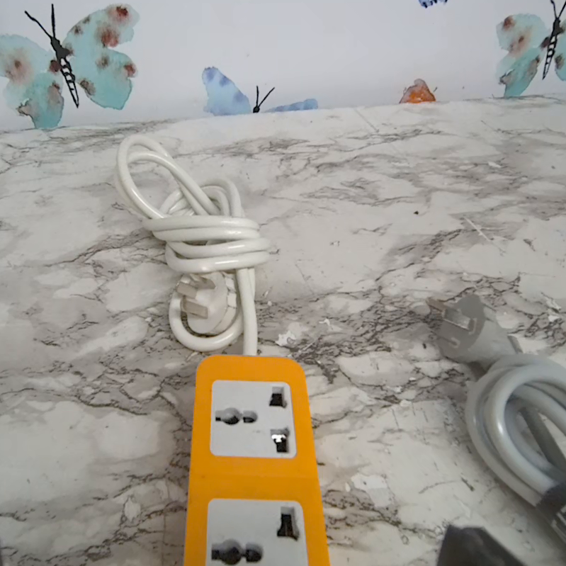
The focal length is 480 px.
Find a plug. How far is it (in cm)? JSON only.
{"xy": [472, 338], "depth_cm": 24.9}
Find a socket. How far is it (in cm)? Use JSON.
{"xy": [254, 530], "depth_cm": 16.5}
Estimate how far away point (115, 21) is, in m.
0.450
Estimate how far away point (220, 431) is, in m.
0.191
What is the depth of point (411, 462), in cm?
22.1
